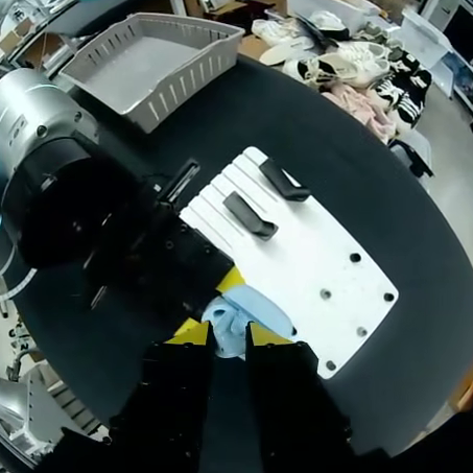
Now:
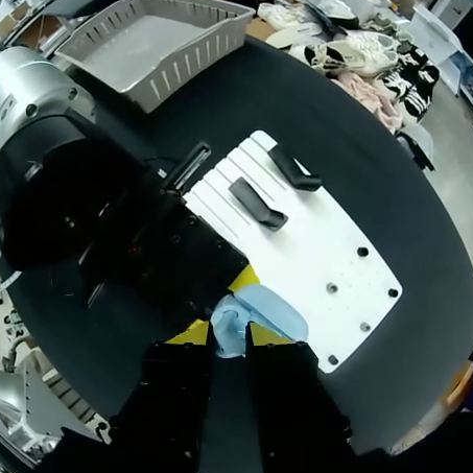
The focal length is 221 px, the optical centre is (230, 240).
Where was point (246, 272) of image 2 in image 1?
[232, 273]
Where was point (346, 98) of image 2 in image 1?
[336, 111]
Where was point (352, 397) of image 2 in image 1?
[353, 403]
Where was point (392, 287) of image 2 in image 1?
[387, 291]
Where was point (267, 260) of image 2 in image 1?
[259, 267]
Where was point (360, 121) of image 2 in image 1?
[352, 133]
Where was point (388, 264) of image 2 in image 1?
[383, 269]
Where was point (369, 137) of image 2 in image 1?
[358, 146]
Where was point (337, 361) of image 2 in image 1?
[335, 367]
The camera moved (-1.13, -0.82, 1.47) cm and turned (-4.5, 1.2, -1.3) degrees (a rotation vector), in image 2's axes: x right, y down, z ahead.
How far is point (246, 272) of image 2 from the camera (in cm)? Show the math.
In image 1: (232, 273)
Lens distortion: small
Without the rotation = (232, 273) rotated by (4.5, -1.2, 1.3) degrees = (227, 255)
Disparity in x = 227 - 246 = -19 px
Pixels from centre = 227 - 230 = -3 px
Depth = (focal length * move right - pixels from centre * move ahead) / disparity = (221 * (-1.13) - (-3) * 1.47) / (-19) = (-249.73 - (-4.41)) / (-19) = -245.32 / (-19) = 12.9 cm
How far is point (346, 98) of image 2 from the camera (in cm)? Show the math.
In image 1: (336, 111)
Lens distortion: too large to triangulate
Estimated depth ≈ 25.9 cm
